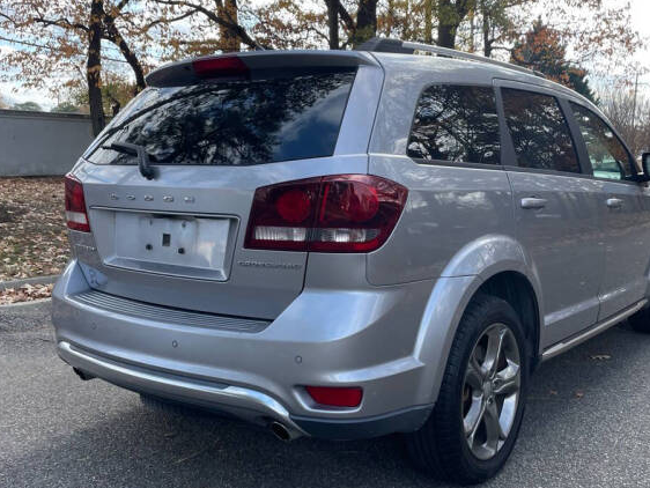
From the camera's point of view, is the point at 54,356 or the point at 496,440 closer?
the point at 496,440

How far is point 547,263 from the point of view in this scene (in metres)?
3.25

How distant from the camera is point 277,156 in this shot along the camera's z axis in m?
2.42

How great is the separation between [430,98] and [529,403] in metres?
1.99

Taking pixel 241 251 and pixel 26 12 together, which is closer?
pixel 241 251

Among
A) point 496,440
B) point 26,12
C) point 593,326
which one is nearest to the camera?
point 496,440

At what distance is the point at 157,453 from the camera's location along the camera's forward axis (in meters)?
3.15

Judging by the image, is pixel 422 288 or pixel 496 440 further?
pixel 496 440

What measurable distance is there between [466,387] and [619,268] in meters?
1.88

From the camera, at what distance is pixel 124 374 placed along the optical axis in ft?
8.56

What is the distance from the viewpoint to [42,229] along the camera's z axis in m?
9.64

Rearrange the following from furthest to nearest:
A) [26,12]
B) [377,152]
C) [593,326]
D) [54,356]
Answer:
[26,12] → [54,356] → [593,326] → [377,152]

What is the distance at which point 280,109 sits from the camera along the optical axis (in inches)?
101

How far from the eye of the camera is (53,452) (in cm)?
319

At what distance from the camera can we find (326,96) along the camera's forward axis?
2.53 m

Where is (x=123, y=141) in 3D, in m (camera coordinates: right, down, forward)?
(-0.91, -0.46, 2.99)

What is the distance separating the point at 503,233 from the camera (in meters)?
2.89

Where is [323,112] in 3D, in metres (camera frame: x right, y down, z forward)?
(-0.01, -0.50, 2.48)

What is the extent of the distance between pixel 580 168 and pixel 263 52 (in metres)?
2.10

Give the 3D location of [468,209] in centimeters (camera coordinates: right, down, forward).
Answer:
(60, -14, 270)

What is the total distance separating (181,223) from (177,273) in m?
0.19

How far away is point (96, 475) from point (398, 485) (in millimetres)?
1334

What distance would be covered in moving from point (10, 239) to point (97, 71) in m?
8.45
